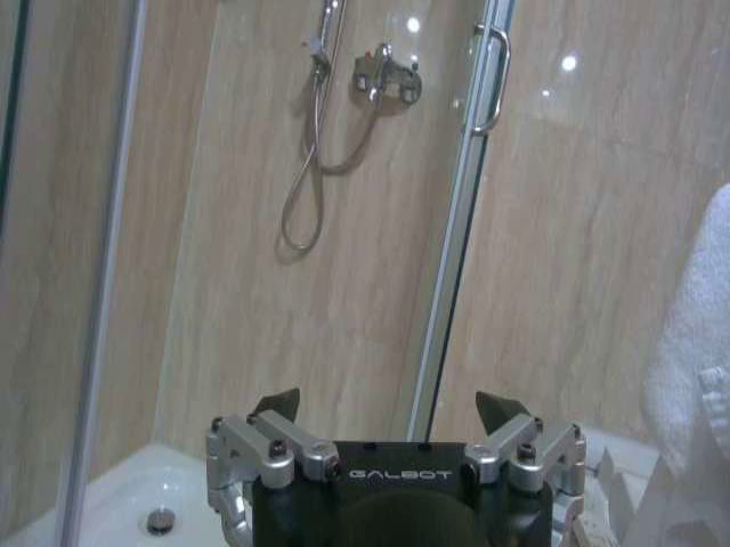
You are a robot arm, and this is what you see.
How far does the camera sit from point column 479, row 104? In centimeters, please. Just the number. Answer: 75.0
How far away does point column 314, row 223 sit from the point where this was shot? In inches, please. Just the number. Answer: 48.7
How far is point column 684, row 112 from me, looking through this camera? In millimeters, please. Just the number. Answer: 1117
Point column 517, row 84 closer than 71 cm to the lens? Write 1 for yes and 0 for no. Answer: 0
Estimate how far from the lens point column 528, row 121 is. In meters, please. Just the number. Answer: 1.163
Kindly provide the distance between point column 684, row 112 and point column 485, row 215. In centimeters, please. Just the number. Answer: 62.7
